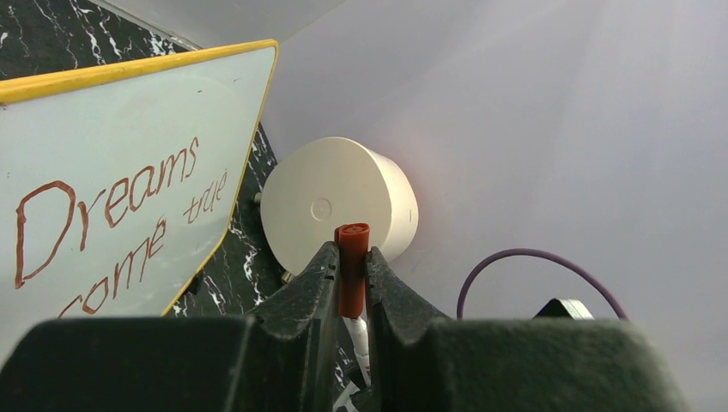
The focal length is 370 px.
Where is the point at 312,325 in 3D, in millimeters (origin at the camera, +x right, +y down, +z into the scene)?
(-9, 23, 74)

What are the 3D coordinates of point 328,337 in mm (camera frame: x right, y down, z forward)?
(-8, 34, 99)

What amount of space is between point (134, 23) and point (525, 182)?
73.0 cm

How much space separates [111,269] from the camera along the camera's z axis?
0.235 meters

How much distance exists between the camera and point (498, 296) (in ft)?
2.384

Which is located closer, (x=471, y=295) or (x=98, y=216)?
(x=98, y=216)

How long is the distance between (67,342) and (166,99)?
8.48 inches

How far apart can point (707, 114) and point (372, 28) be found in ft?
2.026

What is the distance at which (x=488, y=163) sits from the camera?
72.2 cm

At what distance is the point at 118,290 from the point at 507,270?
653 millimetres

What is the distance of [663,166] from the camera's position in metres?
0.613

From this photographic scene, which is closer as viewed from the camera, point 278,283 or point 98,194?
point 98,194

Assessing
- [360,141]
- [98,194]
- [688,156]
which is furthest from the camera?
[360,141]

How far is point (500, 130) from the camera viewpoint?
71.2 centimetres

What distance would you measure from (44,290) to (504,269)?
701 millimetres

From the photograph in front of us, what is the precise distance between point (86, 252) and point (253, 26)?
0.707 meters

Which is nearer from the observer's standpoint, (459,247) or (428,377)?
(428,377)

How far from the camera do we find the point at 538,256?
2.262 feet

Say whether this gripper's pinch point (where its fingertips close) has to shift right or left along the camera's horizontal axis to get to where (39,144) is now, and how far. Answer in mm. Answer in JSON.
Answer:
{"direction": "left", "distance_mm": 118}

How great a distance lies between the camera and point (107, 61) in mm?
504

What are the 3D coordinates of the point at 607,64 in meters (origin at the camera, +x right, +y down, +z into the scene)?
(0.436, -0.253, 0.638)

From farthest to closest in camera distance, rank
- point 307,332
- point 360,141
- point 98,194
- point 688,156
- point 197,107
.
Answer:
point 360,141
point 688,156
point 197,107
point 98,194
point 307,332

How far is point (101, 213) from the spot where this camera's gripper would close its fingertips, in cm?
14.6

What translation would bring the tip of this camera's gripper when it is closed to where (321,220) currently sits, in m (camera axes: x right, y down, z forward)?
(-0.055, -0.001, 0.453)

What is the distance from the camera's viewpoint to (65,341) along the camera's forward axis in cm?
3.4

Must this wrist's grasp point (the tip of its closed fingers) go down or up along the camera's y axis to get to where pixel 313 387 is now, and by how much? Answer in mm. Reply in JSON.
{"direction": "down", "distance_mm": 18}

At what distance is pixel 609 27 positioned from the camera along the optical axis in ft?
2.083
